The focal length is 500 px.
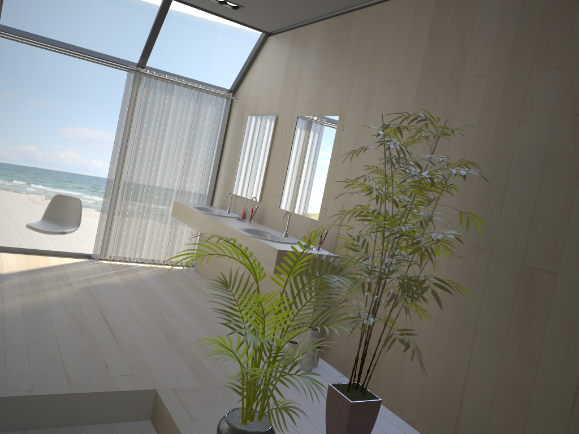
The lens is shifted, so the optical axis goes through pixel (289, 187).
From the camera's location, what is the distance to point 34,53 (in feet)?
45.5

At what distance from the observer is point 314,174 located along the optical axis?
422 cm

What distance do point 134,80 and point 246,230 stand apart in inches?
88.9

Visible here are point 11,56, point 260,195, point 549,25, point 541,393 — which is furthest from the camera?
point 11,56

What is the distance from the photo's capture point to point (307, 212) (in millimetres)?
4219

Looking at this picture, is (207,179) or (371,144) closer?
(371,144)

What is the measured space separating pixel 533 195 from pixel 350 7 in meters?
2.34

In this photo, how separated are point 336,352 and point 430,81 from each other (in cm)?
200

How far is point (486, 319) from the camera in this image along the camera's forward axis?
262 cm

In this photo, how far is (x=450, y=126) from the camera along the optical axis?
303 cm

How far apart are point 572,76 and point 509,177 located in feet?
1.87

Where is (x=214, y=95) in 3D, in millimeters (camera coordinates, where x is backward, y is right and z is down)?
(-5713, -855, -1048)

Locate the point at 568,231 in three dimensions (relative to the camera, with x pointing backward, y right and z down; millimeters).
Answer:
(-2325, 1296, 206)

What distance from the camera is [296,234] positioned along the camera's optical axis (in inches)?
169

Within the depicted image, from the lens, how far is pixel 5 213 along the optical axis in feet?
45.8

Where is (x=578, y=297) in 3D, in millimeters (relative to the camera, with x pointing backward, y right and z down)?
(-2242, 1293, 495)

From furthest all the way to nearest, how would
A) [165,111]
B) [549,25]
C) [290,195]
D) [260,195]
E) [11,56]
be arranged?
[11,56] > [165,111] > [260,195] > [290,195] > [549,25]

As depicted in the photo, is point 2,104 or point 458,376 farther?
point 2,104

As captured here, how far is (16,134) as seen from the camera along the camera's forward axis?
45.5ft

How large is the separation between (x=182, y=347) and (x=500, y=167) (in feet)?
7.66

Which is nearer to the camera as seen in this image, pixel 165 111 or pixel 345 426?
pixel 345 426

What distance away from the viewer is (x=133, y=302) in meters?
4.17

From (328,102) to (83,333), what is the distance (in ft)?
8.36
